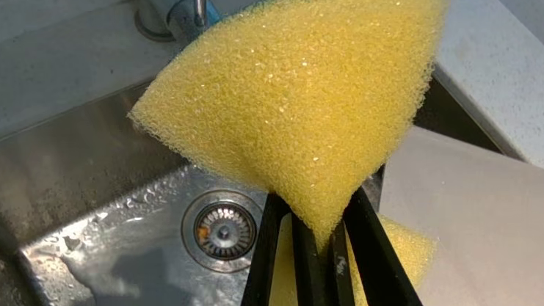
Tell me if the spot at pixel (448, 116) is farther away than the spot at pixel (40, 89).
Yes

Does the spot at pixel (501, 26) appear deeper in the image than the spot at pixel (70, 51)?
Yes

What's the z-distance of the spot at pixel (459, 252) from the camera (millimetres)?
Around 391 mm

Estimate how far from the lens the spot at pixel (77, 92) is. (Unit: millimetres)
Around 426 mm

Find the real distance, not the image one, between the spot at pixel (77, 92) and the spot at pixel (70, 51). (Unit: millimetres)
Around 47 mm

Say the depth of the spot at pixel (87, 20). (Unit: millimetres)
Around 463 mm

